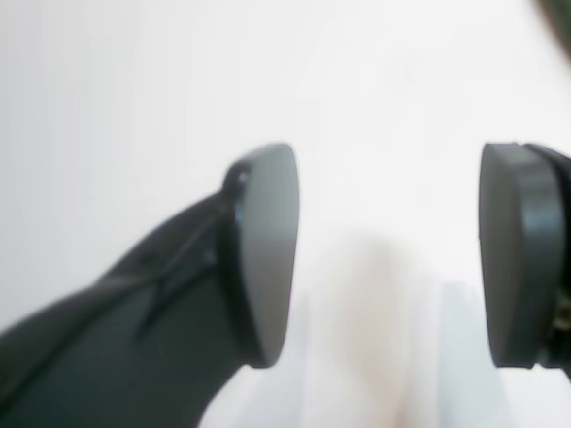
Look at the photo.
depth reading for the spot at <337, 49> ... 19.1cm
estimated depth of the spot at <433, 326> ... 15.0cm
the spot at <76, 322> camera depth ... 7.1cm
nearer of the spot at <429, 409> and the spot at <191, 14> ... the spot at <429, 409>
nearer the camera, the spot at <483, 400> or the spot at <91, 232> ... the spot at <483, 400>
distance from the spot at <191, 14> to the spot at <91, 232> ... 9.2cm
